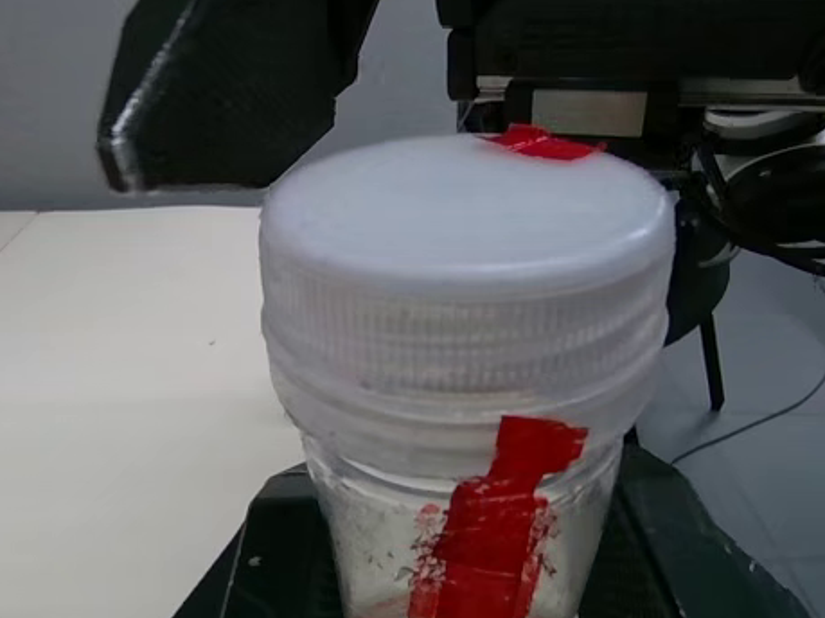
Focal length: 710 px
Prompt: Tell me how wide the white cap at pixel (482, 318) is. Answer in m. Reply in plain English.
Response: The white cap at pixel (482, 318) measures 0.03 metres across.

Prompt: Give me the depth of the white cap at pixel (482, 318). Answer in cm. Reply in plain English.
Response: In camera coordinates, the white cap at pixel (482, 318) has a depth of 5 centimetres.

